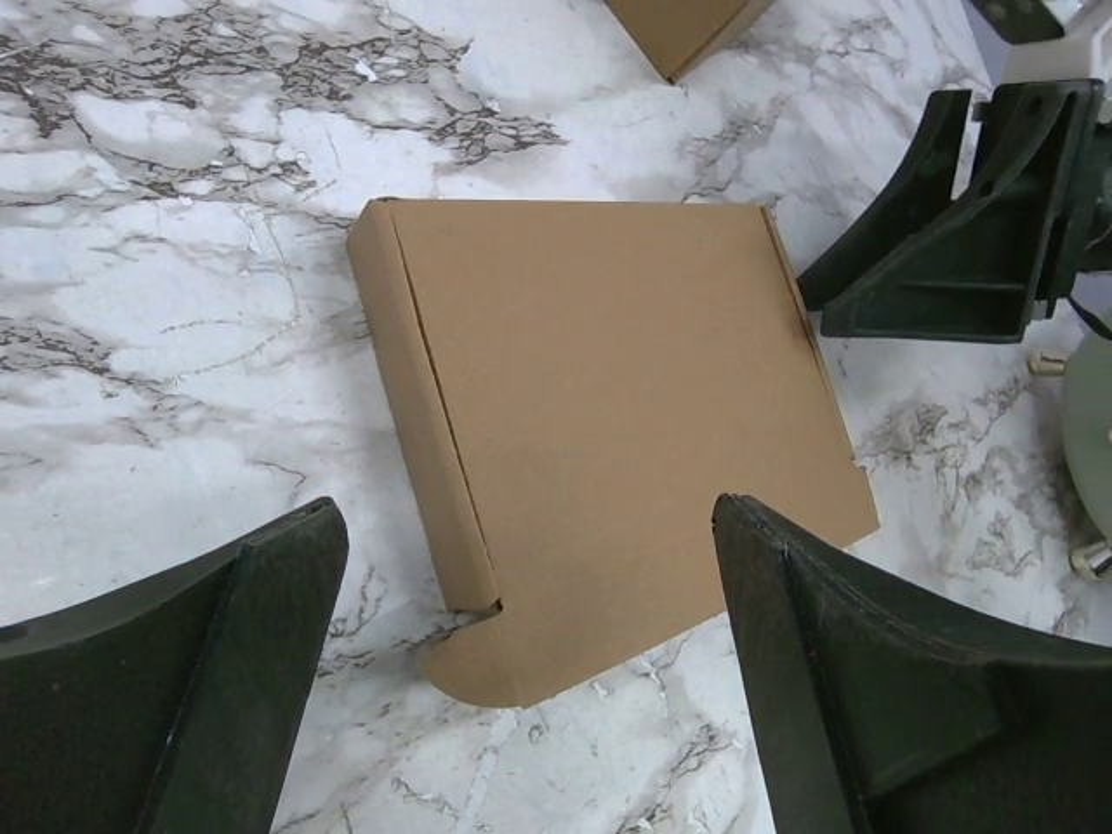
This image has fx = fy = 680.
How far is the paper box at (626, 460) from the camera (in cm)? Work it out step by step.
Real size: about 16.1 cm
Opposite edges: (579, 202), (660, 642)
Size in the image = sqrt((660 - 579)^2 + (642 - 202)^2) = 447 px
Distance = focal length * real size / size in the image = 680 * 16.1 / 447 = 24.5 cm
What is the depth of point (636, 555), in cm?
23.0
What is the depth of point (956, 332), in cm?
29.5
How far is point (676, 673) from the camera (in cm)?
27.1
